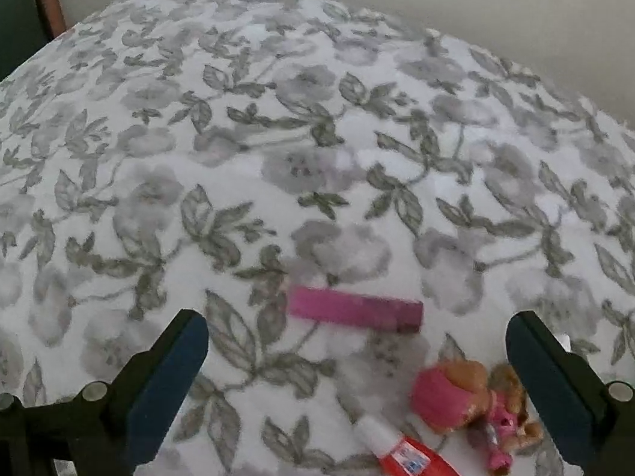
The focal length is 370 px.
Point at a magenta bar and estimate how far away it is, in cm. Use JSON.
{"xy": [354, 309], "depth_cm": 21.6}
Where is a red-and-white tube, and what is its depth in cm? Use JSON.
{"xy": [416, 462], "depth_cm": 15.7}
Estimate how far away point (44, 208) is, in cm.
24.8
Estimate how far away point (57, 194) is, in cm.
25.7
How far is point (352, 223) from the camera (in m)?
0.26
